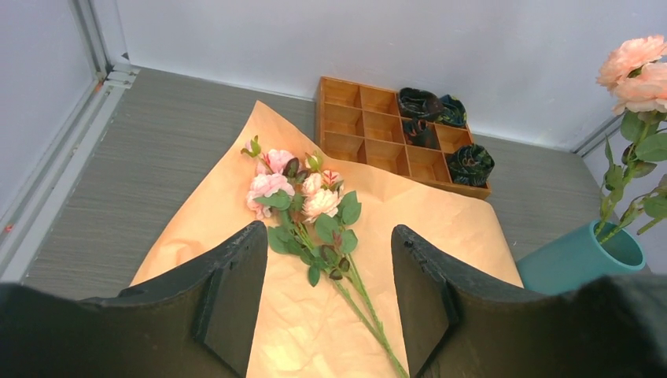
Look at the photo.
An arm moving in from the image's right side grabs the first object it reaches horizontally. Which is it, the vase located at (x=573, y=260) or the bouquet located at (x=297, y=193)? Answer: the vase
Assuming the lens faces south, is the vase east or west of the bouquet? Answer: west
